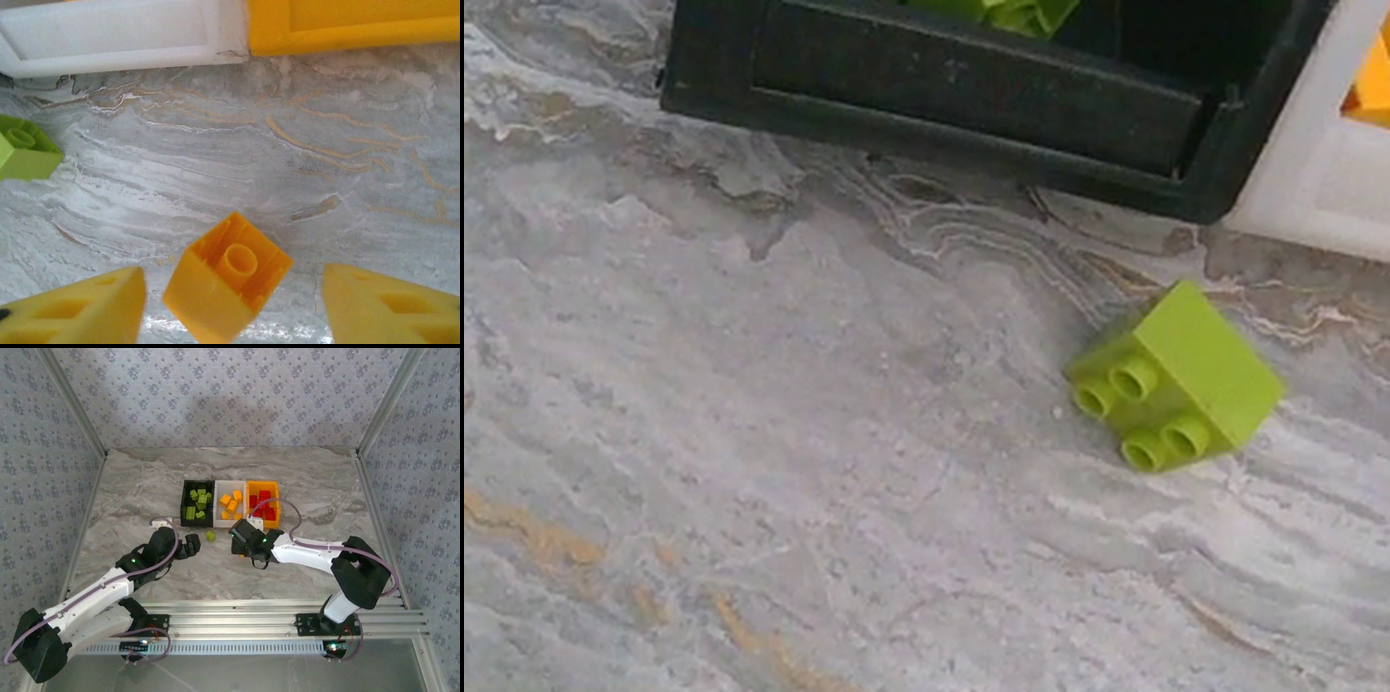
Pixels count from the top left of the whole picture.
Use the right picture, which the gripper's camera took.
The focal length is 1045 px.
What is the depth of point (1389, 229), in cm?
23.1
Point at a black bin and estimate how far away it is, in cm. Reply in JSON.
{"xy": [961, 111], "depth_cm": 20.1}
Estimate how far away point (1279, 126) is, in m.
0.212
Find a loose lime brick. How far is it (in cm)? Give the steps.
Location: (1176, 375)
Edges: (1125, 332), (1228, 449)
Size in the image = √((1228 - 1125)² + (449 - 332)²) = 156 px
Actual size ≈ 3.1 cm
Depth = focal length × actual size / size in the image = 1045 × 3.1 / 156 = 20.8 cm
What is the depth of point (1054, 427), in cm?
22.8
